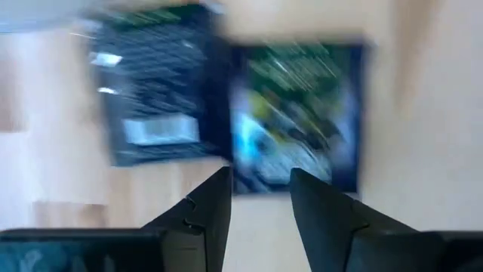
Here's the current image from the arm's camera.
Prompt: The green-printed sachet at column 298, row 113 sits on which side of the fingers, left or right? Return JSON.
Response: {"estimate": "right"}

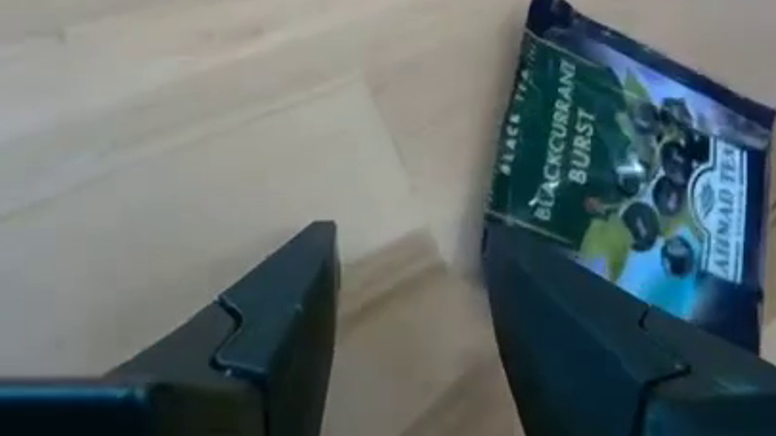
Prompt: The sachet at column 635, row 173 sits on which side of the fingers, left or right? Return JSON.
Response: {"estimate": "right"}

